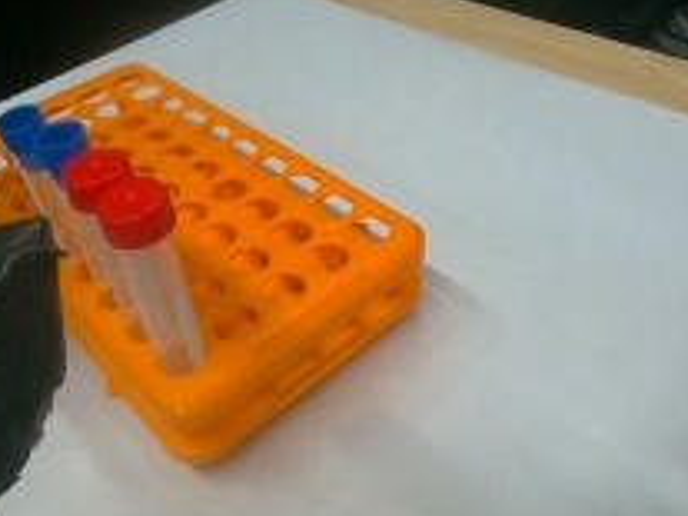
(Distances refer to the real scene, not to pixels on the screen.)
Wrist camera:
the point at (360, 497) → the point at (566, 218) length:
6.9 inches
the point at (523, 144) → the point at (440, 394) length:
7.0 inches
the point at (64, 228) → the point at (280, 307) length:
3.5 inches
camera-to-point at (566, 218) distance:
14.1 inches
